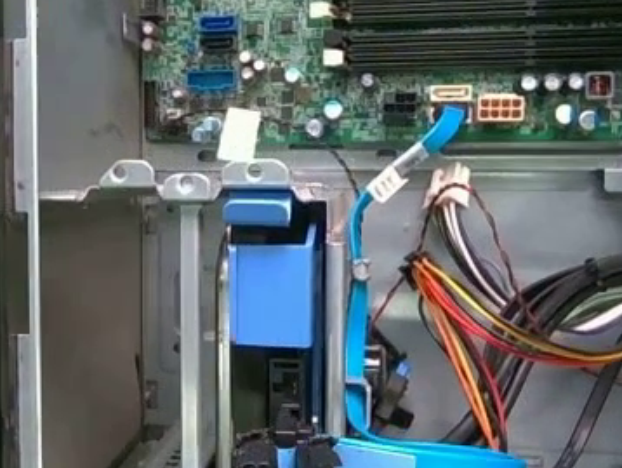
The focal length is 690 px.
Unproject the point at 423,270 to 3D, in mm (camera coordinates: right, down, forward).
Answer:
(45, 15, 286)

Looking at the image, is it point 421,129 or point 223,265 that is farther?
point 421,129

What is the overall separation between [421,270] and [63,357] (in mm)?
144

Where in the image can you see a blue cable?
(358,314)

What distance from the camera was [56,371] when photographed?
0.775 feet

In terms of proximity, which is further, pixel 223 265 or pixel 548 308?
pixel 548 308

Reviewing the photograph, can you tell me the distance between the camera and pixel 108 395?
0.287 metres

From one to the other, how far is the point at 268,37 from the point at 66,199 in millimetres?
155

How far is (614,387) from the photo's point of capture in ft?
1.075

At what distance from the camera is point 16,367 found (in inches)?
6.90

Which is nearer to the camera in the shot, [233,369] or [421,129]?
[233,369]

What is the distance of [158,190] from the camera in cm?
18.1

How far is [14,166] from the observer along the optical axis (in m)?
0.172

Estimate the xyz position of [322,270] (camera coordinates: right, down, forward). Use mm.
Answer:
(3, 10, 191)

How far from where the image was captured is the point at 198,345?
0.607 ft

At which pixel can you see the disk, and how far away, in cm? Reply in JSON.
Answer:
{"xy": [271, 280], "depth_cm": 17.9}

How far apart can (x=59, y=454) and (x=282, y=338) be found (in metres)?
0.109

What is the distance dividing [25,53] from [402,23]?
184mm

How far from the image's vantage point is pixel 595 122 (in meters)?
0.301
